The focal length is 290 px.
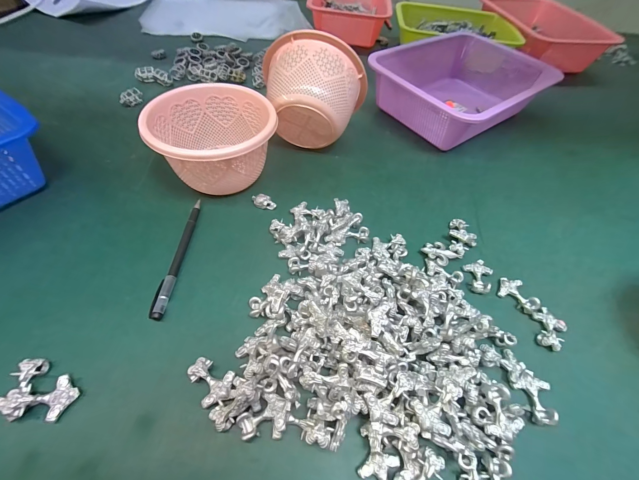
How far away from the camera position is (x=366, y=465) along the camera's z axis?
0.213 m

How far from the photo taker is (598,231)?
385 millimetres

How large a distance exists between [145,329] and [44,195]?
0.234m

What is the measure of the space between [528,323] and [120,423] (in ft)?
1.246

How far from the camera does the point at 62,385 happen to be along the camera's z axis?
225 millimetres

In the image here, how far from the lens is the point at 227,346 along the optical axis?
260 millimetres

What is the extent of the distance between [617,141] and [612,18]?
1.334 m

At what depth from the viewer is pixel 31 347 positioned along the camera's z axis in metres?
0.247

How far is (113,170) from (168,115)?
111mm

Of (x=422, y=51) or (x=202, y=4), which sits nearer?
(x=422, y=51)

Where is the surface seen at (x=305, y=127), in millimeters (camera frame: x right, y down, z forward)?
(-20, -154, 397)

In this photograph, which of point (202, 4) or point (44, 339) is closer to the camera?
point (44, 339)

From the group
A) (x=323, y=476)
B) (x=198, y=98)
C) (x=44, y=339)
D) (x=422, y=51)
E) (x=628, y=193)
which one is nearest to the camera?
(x=323, y=476)

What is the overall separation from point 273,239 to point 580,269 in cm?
36.6

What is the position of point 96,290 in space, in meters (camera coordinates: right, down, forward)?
(-0.218, 0.050, 0.283)

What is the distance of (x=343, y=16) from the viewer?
63.8cm

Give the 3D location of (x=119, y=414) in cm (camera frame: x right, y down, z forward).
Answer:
(-15.7, 13.6, 22.7)

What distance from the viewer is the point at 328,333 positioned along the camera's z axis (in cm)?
24.9

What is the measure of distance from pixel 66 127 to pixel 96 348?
36.7cm

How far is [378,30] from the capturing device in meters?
0.654

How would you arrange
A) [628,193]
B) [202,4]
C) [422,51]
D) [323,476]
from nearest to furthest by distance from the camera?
1. [323,476]
2. [628,193]
3. [422,51]
4. [202,4]

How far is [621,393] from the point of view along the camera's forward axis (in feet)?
0.860

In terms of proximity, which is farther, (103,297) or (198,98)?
(198,98)
